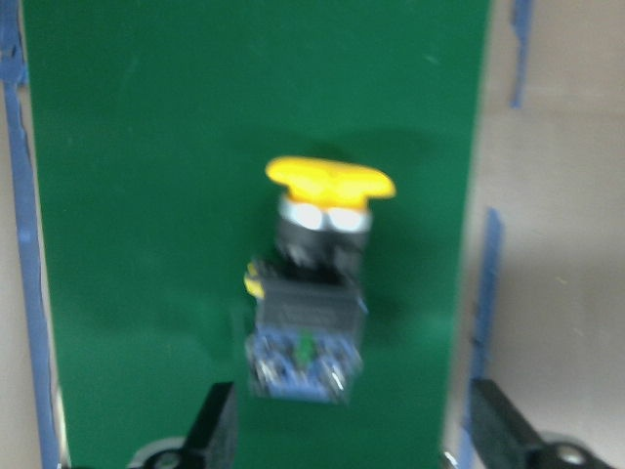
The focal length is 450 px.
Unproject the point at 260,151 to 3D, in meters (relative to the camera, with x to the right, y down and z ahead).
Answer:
(-0.019, -0.029, 0.156)

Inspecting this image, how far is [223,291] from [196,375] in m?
0.034

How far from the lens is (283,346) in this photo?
0.145m

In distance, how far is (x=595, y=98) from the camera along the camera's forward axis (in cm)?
23.1

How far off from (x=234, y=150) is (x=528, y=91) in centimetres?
16.0

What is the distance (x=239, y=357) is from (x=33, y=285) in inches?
5.21

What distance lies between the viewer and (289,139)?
0.156 metres

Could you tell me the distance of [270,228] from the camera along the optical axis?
0.529 feet

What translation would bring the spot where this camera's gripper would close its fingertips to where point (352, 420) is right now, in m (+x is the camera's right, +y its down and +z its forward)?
(0.002, 0.015, 0.017)

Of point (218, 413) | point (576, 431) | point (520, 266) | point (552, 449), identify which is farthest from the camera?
point (576, 431)

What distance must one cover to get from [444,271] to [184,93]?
0.364 ft

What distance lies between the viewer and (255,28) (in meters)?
0.149

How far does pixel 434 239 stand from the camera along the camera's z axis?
16.5cm

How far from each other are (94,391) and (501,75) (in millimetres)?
230

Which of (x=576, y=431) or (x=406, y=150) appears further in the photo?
(x=576, y=431)

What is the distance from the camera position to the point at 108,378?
16.6cm

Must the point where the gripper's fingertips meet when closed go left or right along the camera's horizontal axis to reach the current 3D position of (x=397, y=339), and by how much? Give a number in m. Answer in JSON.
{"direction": "right", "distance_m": 0.019}

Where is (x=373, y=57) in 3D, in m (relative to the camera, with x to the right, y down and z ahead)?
(0.020, -0.061, 0.153)

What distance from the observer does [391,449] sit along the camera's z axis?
181mm

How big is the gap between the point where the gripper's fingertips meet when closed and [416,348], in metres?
0.033

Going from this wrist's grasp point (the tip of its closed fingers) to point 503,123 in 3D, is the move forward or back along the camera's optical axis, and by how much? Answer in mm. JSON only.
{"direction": "forward", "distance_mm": 70}

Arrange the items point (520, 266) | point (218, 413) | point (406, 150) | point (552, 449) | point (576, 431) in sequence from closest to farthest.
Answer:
point (552, 449), point (218, 413), point (406, 150), point (520, 266), point (576, 431)

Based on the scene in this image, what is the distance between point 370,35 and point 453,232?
7.4 centimetres

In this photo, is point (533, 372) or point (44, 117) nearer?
point (44, 117)

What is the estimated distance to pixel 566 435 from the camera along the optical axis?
26.8cm

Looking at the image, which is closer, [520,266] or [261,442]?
[261,442]

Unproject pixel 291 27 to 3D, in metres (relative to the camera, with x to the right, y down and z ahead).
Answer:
(-0.008, -0.069, 0.150)
